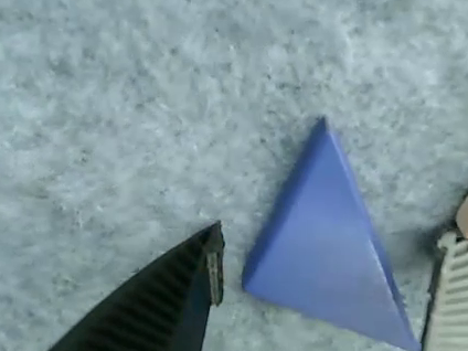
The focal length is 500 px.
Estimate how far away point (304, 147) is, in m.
0.111
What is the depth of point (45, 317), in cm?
13.7
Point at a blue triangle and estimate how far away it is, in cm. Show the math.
Location: (317, 263)
Endpoints: (243, 286), (374, 233)
Apparent size = sqrt((374 - 243)^2 + (286 - 233)^2) = 141 px
True size ≈ 3.4 cm
Distance from the camera = focal length * true size / apparent size = 500 * 3.4 / 141 = 12.1 cm
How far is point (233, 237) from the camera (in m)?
0.123
